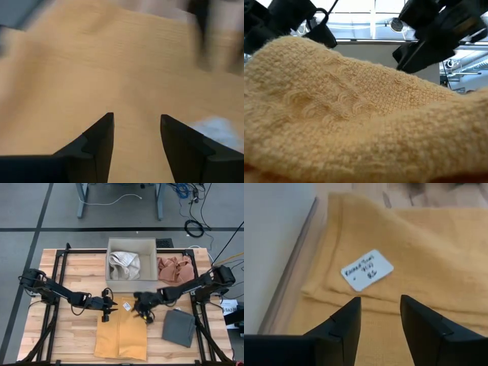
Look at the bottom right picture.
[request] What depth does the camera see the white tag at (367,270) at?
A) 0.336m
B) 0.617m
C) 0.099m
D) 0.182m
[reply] D
